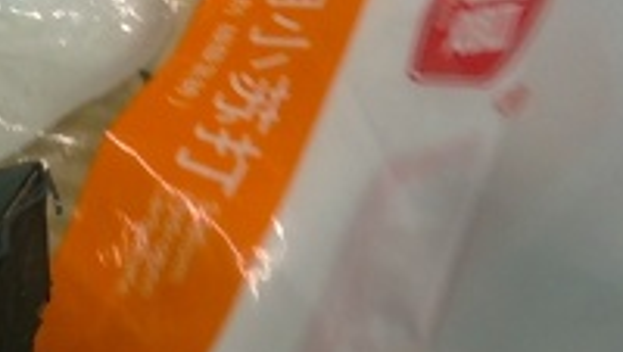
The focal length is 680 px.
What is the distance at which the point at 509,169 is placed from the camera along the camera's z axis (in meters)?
0.13

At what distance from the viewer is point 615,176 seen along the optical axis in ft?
0.49

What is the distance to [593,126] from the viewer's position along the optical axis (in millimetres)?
153

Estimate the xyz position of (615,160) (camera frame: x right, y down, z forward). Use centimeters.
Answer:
(6.0, -0.3, 15.0)

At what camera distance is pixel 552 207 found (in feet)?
0.42

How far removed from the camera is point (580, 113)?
14.9cm

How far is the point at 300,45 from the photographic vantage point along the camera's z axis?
166 millimetres

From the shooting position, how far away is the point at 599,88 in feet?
0.51

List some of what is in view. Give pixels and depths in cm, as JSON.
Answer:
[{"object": "bag", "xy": [42, 32], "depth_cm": 16.5}]

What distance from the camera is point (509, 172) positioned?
13.3cm

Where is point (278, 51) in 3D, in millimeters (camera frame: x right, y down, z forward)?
(-8, -30, 165)
